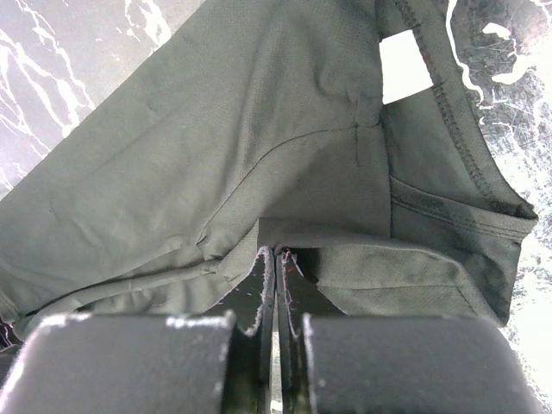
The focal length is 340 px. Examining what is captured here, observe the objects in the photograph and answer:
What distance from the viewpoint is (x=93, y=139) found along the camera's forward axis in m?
0.275

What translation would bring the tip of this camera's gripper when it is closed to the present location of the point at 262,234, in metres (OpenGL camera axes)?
(-0.010, 0.003, -0.083)

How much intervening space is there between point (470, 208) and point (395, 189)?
0.137 feet

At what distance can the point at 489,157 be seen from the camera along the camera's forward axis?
177 mm

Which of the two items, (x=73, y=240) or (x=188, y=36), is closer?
(x=188, y=36)

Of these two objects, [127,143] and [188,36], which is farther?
[127,143]

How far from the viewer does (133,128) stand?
255 millimetres

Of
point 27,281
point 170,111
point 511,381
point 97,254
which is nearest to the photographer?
point 511,381

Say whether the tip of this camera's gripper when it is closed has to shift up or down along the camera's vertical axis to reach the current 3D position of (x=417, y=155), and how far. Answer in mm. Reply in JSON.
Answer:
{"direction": "up", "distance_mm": 51}

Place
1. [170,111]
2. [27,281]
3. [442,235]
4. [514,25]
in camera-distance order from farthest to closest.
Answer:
1. [27,281]
2. [170,111]
3. [442,235]
4. [514,25]

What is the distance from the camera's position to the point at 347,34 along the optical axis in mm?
171

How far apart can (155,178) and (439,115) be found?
0.207 m

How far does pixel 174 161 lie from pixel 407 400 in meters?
0.249

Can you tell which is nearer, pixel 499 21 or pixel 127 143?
pixel 499 21

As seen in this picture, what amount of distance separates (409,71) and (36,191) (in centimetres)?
35.3

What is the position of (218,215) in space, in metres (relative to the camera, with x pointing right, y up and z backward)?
(-0.047, -0.003, -0.259)

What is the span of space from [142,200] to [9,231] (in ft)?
0.734

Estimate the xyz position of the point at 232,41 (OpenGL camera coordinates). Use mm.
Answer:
(-28, 100, -200)

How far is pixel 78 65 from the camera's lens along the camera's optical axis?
0.247 metres

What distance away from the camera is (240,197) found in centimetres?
24.4

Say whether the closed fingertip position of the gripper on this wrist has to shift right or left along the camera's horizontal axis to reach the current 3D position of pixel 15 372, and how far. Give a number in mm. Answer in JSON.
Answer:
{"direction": "left", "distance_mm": 23}

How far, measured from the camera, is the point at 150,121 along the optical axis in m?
0.247

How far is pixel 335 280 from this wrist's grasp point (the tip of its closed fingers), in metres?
0.095

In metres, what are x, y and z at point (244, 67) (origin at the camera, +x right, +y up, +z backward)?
(-0.021, 0.087, -0.204)

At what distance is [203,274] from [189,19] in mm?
194

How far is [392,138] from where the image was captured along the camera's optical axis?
0.628 ft

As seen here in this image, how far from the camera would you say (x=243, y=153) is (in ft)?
0.755
